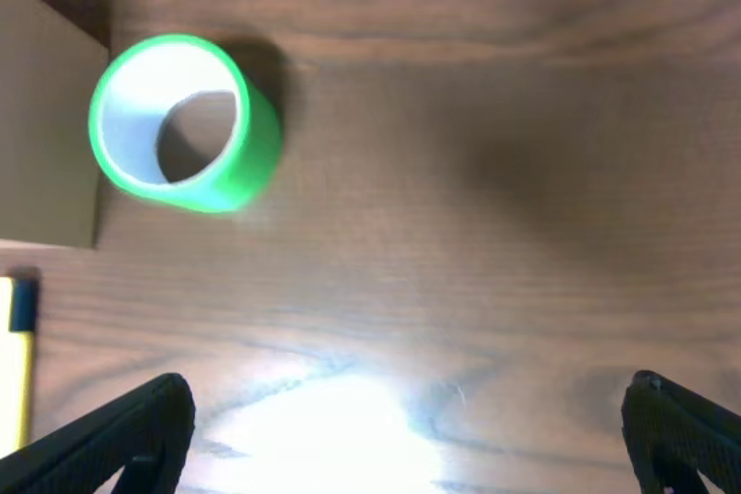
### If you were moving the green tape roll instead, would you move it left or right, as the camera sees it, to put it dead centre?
Right

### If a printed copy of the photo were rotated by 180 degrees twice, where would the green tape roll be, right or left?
Left

